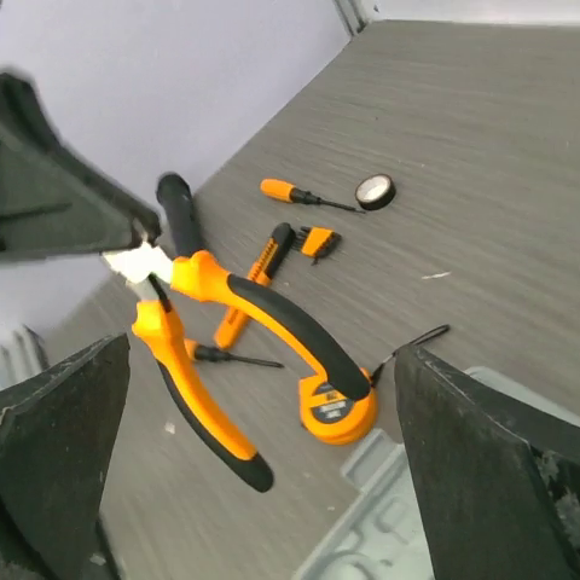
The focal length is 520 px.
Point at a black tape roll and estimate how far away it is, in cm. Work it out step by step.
Location: (375, 190)
Endpoints: (358, 202), (393, 181)
Size in pixels = sqrt((393 - 358)^2 + (202 - 181)^2) = 41 px
Physical size: about 4.2 cm
Distance from the camera = focal length * physical size / size in pixels = 520 * 4.2 / 41 = 53.3 cm
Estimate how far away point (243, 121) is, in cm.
84.9
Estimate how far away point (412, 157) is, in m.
0.571
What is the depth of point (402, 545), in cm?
33.3
